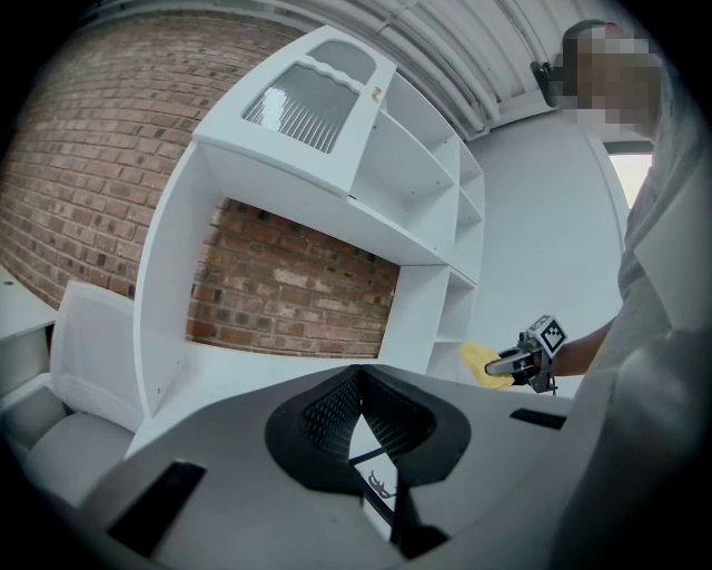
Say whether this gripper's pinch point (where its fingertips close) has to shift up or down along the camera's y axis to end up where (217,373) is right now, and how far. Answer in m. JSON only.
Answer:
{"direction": "down", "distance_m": 0.207}

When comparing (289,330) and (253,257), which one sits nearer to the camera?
(253,257)

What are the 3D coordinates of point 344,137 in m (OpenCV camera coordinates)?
(-0.025, -0.287, 0.268)

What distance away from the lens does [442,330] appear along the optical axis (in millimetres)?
730

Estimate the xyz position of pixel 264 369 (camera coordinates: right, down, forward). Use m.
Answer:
(-0.285, 0.263, 0.445)

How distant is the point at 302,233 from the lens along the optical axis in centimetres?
56.1

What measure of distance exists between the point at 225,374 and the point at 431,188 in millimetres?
975

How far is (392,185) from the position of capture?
65.1cm

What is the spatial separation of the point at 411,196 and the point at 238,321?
0.837 metres

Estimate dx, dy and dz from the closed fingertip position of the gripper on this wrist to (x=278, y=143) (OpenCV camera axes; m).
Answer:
(-0.135, -0.282, 0.101)

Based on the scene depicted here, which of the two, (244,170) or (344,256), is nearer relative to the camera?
(244,170)

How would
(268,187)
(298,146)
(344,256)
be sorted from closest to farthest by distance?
(298,146), (268,187), (344,256)

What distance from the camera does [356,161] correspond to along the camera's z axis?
0.938 feet

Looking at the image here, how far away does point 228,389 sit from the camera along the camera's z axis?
0.335 meters

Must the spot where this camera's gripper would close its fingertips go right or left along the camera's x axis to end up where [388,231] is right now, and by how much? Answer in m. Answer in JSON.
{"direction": "right", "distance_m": 0.070}

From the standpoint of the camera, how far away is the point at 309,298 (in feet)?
1.957

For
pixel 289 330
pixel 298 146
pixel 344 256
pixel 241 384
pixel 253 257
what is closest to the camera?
pixel 298 146

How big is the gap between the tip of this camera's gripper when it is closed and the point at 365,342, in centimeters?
67.4

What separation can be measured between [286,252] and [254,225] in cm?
13.7

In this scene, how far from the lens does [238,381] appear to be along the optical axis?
1.268 feet

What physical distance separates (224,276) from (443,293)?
0.701 metres

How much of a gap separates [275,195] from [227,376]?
51.3 centimetres

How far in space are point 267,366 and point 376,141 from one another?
0.792 m

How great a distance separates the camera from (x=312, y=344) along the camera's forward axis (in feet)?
2.008

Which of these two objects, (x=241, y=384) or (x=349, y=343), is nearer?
(x=241, y=384)

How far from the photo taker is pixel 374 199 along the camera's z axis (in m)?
0.616

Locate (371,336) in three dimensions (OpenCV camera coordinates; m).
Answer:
(0.065, 0.249, 0.762)
